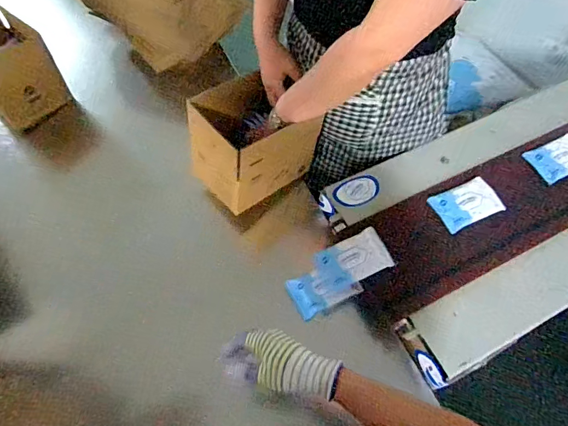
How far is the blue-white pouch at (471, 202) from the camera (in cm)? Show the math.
Endpoints: (438, 216), (494, 190)
Actual size ≈ 12.5 cm
Apparent size = √((494 - 438)² + (216 - 190)²) = 62 px
Focal length ≈ 400 px
Depth = focal length × actual size / apparent size = 400 × 12.5 / 62 = 80.6 cm
